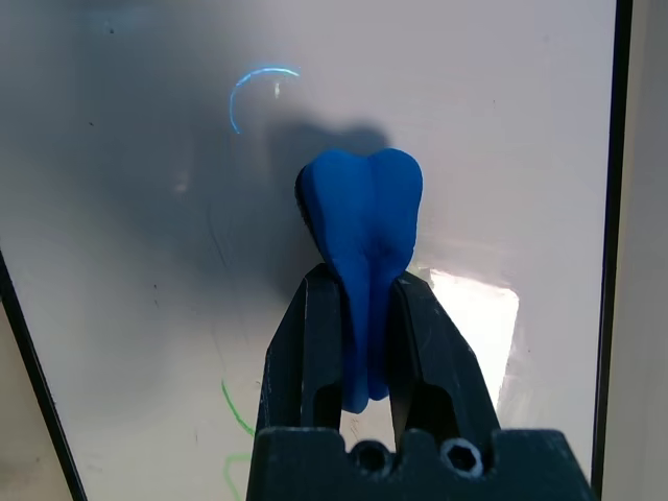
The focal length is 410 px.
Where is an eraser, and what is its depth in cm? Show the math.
Pixel: (362, 225)
Endpoints: (358, 154), (366, 401)
Apparent size = √((366 - 358)² + (401 - 154)²) = 247 px
Physical size ≈ 7.0 cm
Distance from the camera = focal length × physical size / apparent size = 410 × 7.0 / 247 = 11.6 cm
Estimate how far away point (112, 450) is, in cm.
15.4
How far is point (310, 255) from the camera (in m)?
0.148
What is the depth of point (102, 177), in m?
0.128
